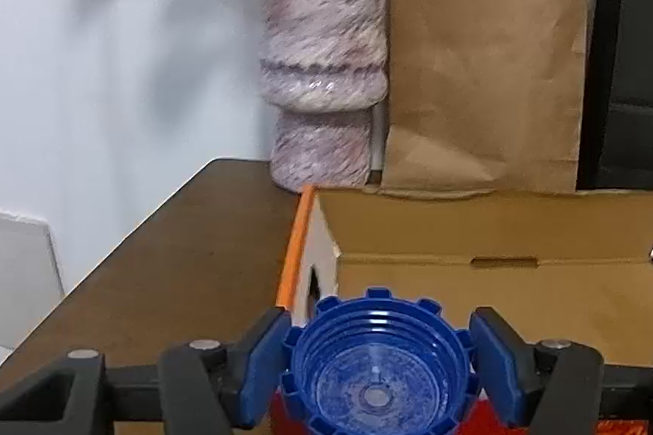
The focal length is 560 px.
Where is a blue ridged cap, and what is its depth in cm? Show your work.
Pixel: (379, 380)
Edge pixels: (284, 400), (471, 360)
Span in the image = √((471 − 284)² + (400 − 360)²) = 191 px
Physical span ≈ 4.8 cm
Depth = focal length × physical span ÷ span in the image = 560 × 4.8 ÷ 191 = 14.1 cm
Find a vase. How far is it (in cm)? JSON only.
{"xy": [325, 8], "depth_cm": 50.6}
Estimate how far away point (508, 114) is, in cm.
56.9
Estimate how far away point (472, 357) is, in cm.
13.7
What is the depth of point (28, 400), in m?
0.076
